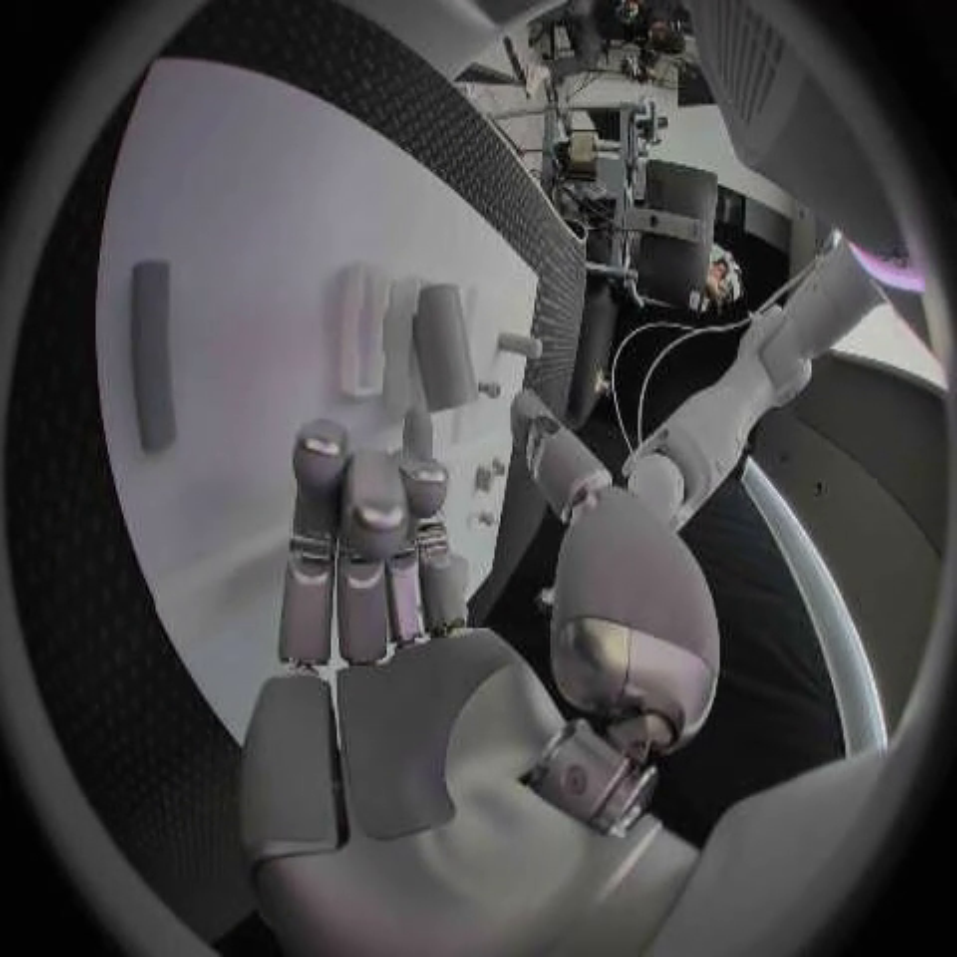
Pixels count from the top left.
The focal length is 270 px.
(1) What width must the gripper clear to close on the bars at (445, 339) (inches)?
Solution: 1.3 in.
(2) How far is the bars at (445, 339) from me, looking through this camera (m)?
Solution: 0.146 m.
